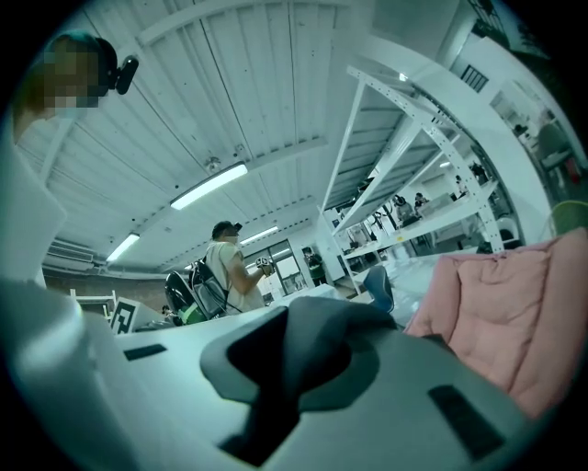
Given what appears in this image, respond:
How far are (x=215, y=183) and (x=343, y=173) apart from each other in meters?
1.545

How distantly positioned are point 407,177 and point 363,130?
2.014ft

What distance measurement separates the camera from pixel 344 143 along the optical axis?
3.116 feet

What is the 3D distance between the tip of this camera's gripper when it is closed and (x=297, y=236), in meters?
4.935

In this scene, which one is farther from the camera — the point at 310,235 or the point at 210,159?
the point at 310,235

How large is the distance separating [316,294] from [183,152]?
2.367m

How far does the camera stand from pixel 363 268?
4.555m

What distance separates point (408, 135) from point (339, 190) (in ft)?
4.312

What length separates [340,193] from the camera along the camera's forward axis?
1.870 metres

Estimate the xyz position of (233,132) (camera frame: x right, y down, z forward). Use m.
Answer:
(-0.754, -1.272, 1.380)

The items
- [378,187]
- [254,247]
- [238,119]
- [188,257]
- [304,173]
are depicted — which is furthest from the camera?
[254,247]

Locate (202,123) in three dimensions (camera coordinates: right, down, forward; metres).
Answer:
(-1.010, -1.231, 1.086)

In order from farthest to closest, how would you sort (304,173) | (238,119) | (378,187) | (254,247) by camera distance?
1. (254,247)
2. (304,173)
3. (238,119)
4. (378,187)

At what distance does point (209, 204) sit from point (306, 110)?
226.7 cm

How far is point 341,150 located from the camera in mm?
1040

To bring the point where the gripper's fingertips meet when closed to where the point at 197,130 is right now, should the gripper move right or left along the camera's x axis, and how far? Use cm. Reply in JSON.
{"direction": "left", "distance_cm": 108.6}

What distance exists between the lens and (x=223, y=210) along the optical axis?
2.733 meters

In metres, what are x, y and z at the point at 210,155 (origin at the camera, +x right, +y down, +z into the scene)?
(-1.109, -1.073, 1.497)

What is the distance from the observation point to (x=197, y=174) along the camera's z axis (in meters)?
1.650

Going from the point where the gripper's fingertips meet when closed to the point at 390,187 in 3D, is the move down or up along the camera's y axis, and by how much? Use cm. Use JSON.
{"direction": "up", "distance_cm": 52.8}

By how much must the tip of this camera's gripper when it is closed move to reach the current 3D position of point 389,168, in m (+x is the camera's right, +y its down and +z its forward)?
(0.564, -0.458, 0.578)

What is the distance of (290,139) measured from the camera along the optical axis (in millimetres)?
1840

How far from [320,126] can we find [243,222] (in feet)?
9.314

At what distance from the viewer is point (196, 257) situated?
3.759m

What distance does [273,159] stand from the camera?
1889 millimetres

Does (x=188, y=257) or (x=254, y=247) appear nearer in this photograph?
(x=188, y=257)

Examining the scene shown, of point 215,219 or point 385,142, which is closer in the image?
point 385,142
